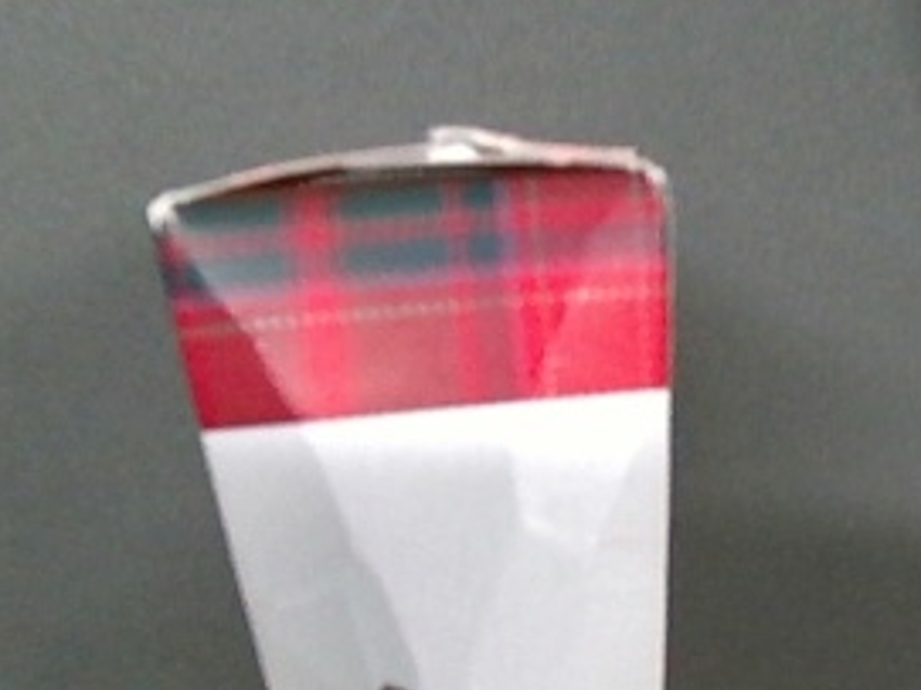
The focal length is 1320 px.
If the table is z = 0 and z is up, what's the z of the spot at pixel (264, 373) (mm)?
It's 104 millimetres up.
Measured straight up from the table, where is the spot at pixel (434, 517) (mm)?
It's 107 millimetres up.
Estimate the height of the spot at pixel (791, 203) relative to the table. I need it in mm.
It's 0 millimetres up.
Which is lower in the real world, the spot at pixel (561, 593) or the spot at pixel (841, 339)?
The spot at pixel (841, 339) is lower.
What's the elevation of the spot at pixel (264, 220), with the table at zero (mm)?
It's 102 millimetres up.
